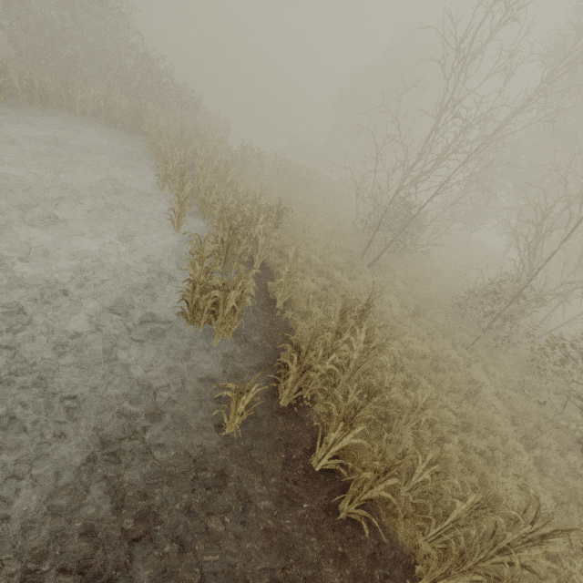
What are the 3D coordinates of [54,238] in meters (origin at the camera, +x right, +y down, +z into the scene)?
(-6.32, -1.42, 7.77)

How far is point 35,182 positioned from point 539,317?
75.3 feet

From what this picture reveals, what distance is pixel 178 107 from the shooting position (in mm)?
23188

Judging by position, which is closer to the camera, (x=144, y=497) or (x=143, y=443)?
(x=144, y=497)

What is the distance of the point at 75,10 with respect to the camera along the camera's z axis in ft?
66.1

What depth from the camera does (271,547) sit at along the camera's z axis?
12.7 feet

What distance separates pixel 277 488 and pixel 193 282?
4.02 meters

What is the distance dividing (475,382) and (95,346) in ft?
30.5

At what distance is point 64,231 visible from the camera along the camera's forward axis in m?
8.14

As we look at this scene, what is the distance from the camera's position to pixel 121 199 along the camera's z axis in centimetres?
1097

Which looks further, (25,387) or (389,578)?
(25,387)

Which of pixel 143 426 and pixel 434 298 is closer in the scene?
pixel 143 426

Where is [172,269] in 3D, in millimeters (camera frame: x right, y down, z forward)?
(-3419, -642, 8383)

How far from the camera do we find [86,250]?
777cm

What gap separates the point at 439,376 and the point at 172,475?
6822 millimetres

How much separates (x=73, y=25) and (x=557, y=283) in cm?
3414

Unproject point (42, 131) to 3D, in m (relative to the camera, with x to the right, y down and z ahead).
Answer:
(-11.81, -7.58, 13.82)

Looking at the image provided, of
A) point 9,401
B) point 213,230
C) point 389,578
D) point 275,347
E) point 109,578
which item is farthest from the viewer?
point 213,230

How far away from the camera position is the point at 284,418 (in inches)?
218

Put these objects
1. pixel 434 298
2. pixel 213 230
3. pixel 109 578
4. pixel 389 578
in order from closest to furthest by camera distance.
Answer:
pixel 109 578
pixel 389 578
pixel 213 230
pixel 434 298

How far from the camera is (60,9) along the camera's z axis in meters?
20.2

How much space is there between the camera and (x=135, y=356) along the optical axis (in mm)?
5598
